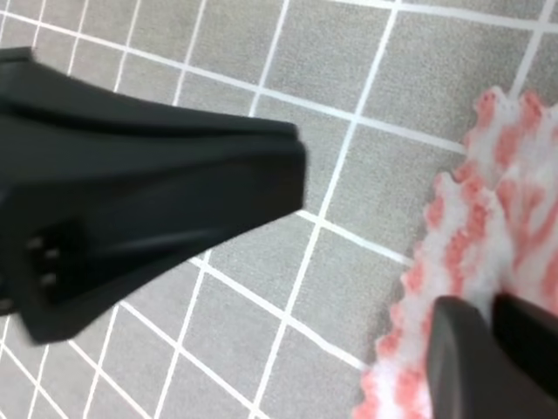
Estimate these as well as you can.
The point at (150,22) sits 26cm from the camera.
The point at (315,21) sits 20cm from the camera.
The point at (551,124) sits 15cm from the camera.
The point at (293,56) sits 20cm from the camera.
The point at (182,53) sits 24cm from the camera.
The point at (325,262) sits 19cm from the camera.
